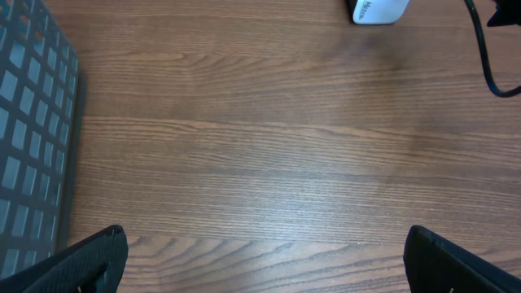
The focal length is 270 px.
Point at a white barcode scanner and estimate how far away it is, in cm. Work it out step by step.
Location: (373, 11)
Endpoints: (352, 12), (404, 12)
Span in the image = 404 - 352 = 52 px
Real span ≈ 9.2 cm
Distance from the camera = focal length × real span / span in the image = 270 × 9.2 / 52 = 47.8 cm
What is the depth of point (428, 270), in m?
0.076
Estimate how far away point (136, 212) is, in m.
0.329
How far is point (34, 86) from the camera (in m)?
0.259
